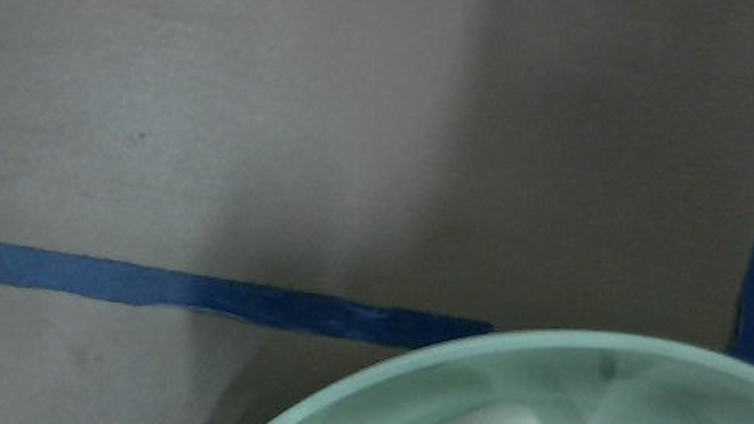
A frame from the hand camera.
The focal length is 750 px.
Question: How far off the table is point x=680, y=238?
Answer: around 0.0 centimetres

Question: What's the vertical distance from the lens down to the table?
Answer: around 16.9 centimetres

